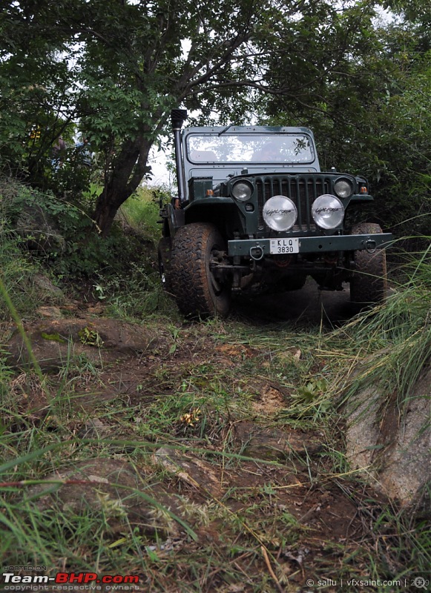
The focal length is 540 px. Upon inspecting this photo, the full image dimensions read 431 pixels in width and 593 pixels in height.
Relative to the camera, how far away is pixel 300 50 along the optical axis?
18.7 ft

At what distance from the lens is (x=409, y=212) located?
580 centimetres

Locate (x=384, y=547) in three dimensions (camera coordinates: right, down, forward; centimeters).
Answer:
(51, 75, 161)

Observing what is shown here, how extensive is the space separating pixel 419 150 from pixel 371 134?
1.76ft

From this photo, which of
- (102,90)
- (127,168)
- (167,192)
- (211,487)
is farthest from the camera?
(167,192)

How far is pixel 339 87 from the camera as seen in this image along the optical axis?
5.98m

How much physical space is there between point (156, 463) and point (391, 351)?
111 cm

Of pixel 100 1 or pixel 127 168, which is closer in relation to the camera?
pixel 100 1

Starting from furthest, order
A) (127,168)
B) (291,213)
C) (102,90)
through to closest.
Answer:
(127,168) > (102,90) > (291,213)

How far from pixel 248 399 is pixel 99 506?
1178 millimetres

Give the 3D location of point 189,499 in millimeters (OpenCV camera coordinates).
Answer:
(-85, 666, 1763)

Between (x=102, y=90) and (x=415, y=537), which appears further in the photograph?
(x=102, y=90)

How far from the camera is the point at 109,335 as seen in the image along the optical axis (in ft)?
10.5

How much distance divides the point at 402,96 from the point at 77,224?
142 inches

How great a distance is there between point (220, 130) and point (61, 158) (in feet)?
5.42

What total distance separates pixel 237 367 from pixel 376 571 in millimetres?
1609

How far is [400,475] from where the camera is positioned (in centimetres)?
182

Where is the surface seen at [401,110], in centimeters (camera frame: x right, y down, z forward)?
(199, -198, 575)

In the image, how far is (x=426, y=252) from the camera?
7.18 ft

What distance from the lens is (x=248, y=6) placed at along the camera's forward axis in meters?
5.56

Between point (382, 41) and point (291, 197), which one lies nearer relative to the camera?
point (291, 197)

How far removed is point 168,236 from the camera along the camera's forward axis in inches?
220

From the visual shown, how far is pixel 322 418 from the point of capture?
2.36m
